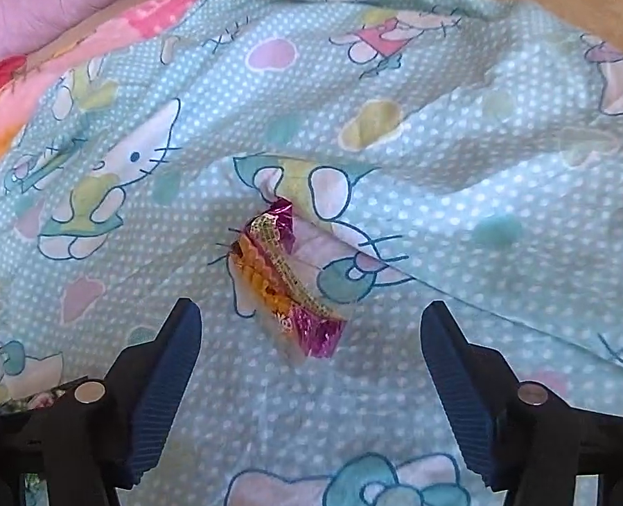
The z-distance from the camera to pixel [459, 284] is 152mm.
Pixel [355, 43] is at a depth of 255mm.
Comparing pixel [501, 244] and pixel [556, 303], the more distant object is pixel [501, 244].
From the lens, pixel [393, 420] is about 138mm away.
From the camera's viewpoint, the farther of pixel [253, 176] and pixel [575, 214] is pixel [253, 176].
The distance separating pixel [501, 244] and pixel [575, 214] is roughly 34mm.
